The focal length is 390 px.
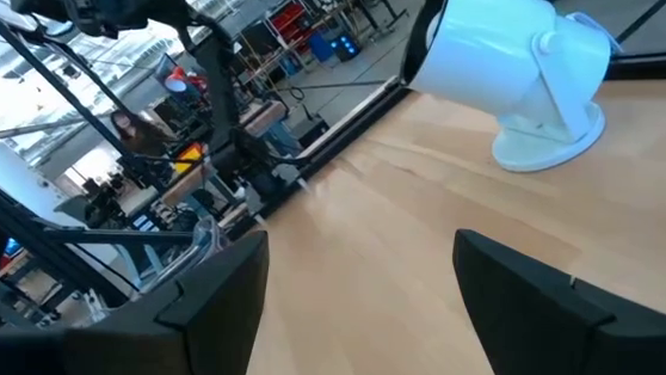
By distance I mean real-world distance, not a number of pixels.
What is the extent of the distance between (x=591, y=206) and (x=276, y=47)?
5051 millimetres

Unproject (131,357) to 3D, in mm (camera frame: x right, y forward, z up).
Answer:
(-24, 45, -20)

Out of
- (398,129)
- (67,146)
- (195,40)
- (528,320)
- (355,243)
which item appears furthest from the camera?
(67,146)

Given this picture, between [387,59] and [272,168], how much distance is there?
4030 mm

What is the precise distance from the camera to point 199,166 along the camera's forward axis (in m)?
2.024

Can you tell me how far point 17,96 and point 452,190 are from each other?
5145mm

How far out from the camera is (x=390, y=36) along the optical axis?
5.019 meters

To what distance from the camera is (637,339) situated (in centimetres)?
5.2

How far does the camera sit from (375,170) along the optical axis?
0.600 m

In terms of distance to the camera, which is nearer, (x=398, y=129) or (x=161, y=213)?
(x=398, y=129)

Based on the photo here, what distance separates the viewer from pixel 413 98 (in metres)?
0.742

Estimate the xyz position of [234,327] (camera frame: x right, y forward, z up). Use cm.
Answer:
(-2.0, 7.9, -2.9)

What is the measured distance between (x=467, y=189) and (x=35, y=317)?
6.825 metres

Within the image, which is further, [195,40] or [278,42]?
[278,42]

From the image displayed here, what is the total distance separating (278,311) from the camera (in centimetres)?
46.3

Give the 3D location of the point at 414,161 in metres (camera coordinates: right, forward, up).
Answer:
(0.113, 0.538, 0.036)

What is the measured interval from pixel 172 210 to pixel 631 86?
2152 mm

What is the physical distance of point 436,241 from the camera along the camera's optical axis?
381mm

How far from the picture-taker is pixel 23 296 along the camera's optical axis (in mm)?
5478

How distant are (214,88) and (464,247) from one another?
0.749 m

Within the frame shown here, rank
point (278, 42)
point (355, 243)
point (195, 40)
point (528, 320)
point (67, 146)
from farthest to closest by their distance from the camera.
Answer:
point (278, 42) > point (67, 146) > point (195, 40) > point (355, 243) > point (528, 320)

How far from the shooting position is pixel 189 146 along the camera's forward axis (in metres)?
2.354
